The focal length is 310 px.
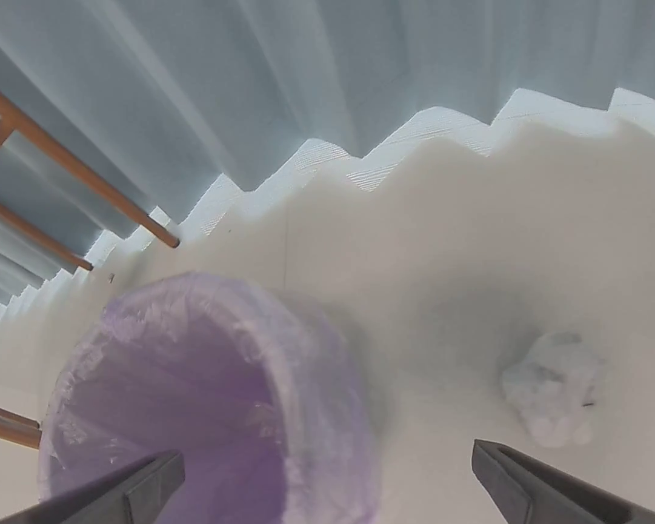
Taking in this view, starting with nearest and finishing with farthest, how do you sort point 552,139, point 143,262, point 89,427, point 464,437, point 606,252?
point 89,427 → point 464,437 → point 606,252 → point 552,139 → point 143,262

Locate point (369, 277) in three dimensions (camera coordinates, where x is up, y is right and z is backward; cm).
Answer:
(-2.0, 5.8, -43.2)

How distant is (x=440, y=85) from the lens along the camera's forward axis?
1.564 ft

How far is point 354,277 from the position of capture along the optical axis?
441 millimetres

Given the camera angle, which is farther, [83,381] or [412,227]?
[412,227]

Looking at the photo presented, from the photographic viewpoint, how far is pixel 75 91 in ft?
1.216

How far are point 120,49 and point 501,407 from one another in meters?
0.717

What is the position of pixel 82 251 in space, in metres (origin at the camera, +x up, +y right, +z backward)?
(0.044, -0.656, -0.716)

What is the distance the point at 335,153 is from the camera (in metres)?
0.603

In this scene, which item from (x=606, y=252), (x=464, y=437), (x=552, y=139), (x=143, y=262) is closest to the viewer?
(x=464, y=437)

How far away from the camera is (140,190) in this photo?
1.833 feet

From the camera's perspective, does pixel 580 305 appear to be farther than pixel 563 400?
Yes

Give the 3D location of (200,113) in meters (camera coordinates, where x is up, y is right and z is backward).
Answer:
(0.222, -0.185, -0.428)

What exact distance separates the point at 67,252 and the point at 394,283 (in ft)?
2.639

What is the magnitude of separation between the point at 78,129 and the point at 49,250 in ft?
1.348

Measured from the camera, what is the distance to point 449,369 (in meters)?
0.329

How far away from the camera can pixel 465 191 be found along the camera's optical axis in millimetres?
454

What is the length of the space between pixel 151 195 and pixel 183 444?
0.463 meters

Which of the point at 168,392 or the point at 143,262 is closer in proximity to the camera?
the point at 168,392

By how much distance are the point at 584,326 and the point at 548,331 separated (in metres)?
0.046

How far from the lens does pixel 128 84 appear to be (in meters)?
0.427

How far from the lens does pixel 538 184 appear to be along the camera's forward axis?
16.42 inches

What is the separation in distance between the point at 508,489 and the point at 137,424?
0.276 metres
